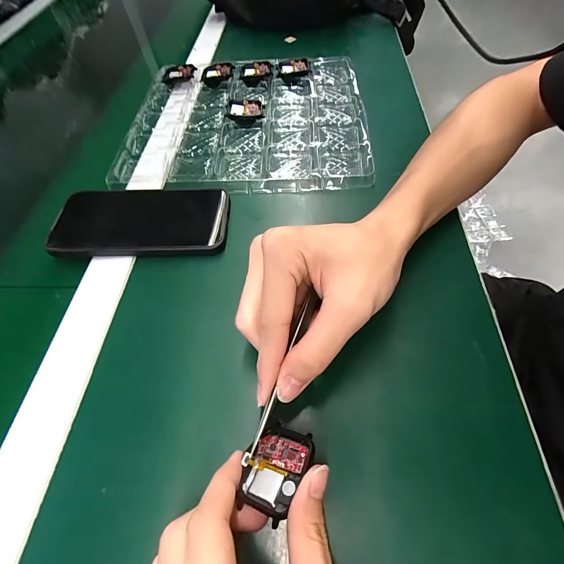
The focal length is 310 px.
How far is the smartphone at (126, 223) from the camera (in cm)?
29.7
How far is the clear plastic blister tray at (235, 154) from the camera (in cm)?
38.5
